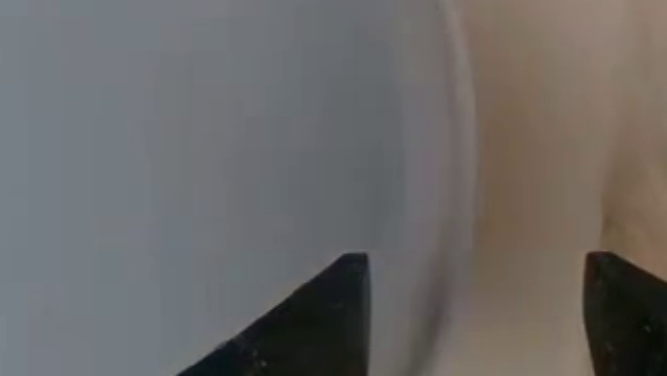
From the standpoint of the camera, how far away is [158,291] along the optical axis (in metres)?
0.125

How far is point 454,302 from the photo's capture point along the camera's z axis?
12.1 cm

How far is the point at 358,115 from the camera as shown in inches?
4.59

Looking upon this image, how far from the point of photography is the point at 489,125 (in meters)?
0.114

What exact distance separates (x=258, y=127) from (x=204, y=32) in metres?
0.019

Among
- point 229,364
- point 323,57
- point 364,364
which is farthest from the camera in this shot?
point 323,57

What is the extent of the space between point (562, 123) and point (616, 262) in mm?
27

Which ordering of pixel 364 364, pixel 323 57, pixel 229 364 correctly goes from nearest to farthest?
pixel 229 364, pixel 364 364, pixel 323 57

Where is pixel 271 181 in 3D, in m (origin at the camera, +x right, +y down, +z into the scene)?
(-0.011, -0.001, 0.122)

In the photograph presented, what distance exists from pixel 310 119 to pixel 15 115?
5.3cm

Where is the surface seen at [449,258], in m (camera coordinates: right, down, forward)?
(0.021, 0.013, 0.119)

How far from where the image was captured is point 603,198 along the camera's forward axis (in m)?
0.113

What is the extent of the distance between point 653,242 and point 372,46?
0.060m

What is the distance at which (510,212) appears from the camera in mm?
116

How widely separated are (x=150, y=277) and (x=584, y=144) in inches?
3.13

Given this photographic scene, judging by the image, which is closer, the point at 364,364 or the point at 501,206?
the point at 364,364

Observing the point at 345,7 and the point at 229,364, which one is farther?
the point at 345,7

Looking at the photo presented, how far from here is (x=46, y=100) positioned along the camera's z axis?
125 millimetres

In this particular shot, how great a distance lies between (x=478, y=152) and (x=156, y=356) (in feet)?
0.226

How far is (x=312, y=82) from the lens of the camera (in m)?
0.117

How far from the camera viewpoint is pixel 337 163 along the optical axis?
11.9 centimetres

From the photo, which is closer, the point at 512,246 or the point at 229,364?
the point at 229,364

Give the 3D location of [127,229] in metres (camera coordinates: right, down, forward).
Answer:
(-0.035, 0.007, 0.123)
